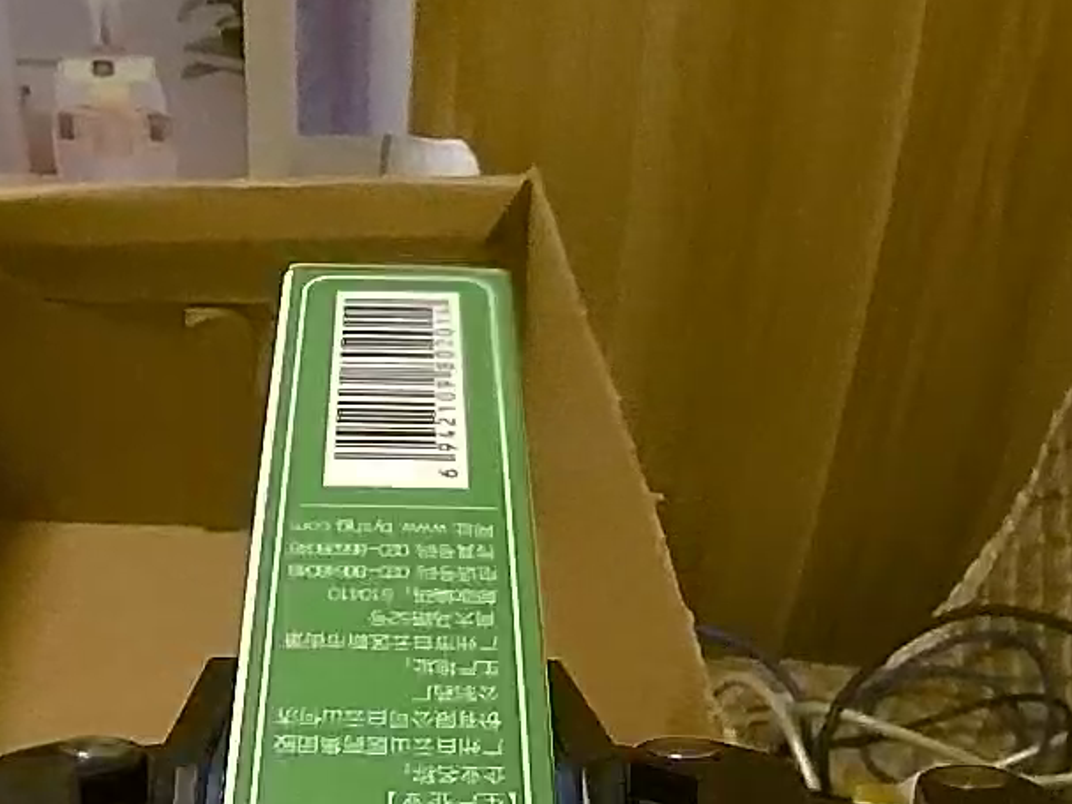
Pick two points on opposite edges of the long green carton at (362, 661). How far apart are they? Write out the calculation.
Actual size: about 2.7 cm
Endpoints: (241, 661), (546, 661)
Size in the image = 546 - 241 = 305 px
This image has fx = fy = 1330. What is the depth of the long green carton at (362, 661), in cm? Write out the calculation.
Depth = focal length * actual size / size in the image = 1330 * 2.7 / 305 = 11.8 cm
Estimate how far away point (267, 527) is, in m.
0.130
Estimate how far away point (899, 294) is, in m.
0.818
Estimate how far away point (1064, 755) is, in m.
0.668
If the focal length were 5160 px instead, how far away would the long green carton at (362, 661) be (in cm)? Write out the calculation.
Depth = focal length * actual size / size in the image = 5160 * 2.7 / 305 = 45.7 cm
